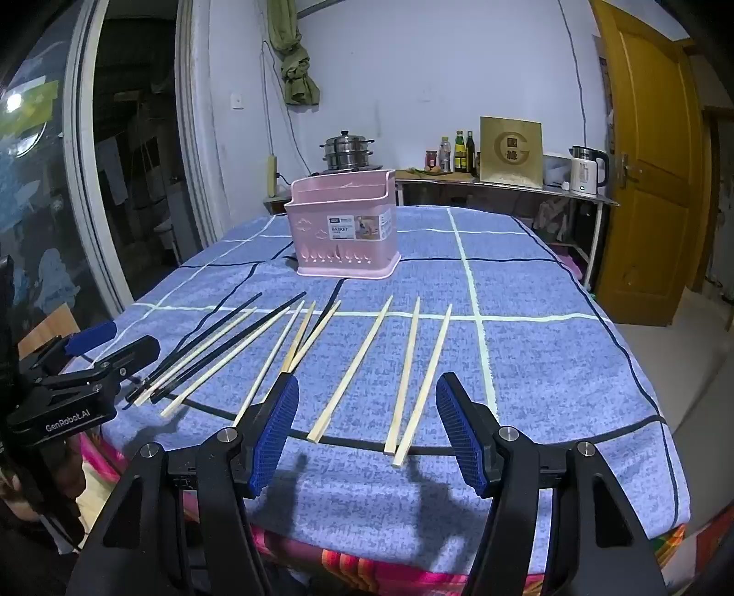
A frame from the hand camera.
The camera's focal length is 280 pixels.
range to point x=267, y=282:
40.1 centimeters
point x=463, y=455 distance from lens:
7.9 centimeters
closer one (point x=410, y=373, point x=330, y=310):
Point x=410, y=373
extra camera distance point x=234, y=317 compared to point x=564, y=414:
17.2 centimeters
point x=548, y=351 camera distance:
22.3 centimeters
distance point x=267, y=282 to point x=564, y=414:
39.6 centimeters
